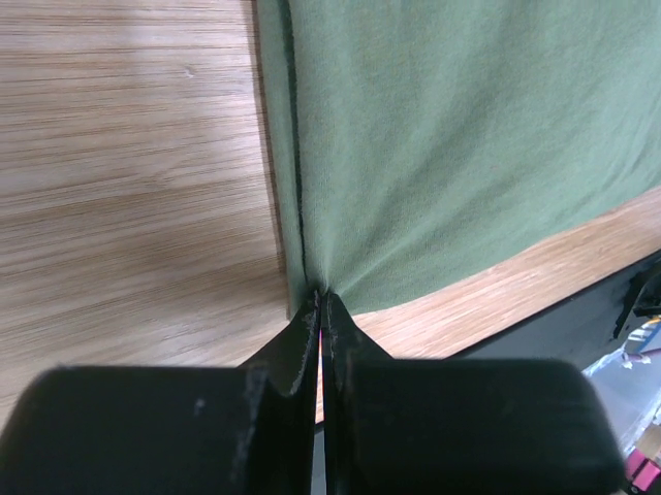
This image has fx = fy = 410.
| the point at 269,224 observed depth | 0.127 meters |
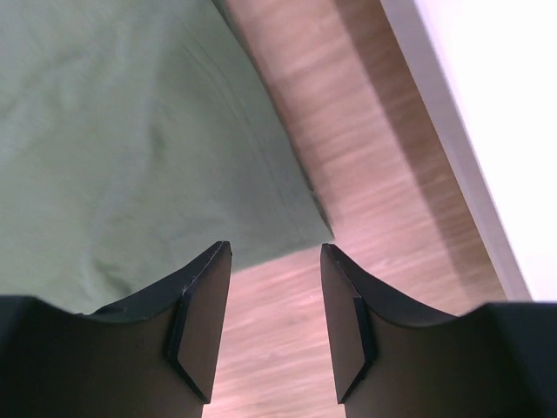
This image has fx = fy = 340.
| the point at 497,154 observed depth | 0.160 meters |
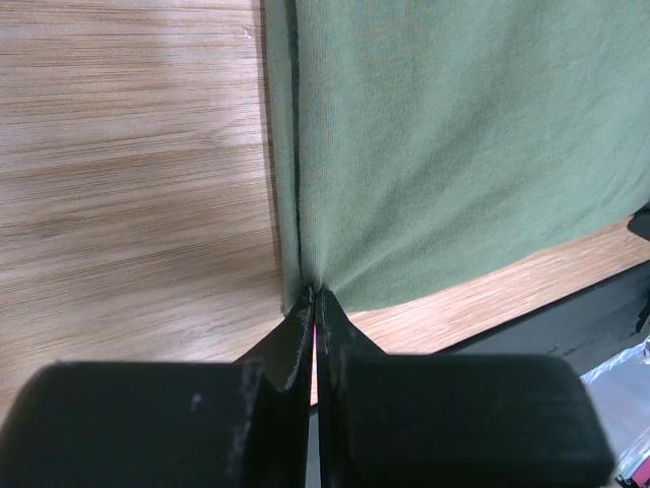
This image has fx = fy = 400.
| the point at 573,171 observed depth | 0.198 meters |
